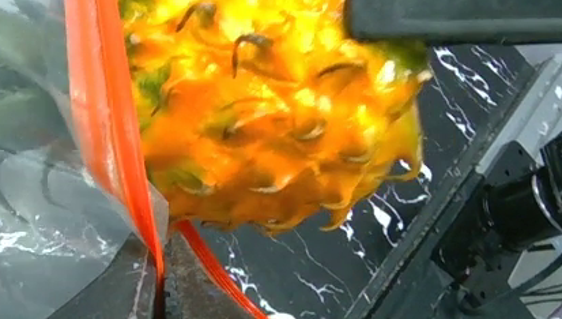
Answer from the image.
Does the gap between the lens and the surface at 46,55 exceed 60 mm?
yes

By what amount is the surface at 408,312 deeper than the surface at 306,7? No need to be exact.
about 349 mm

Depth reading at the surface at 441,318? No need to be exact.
about 524 mm

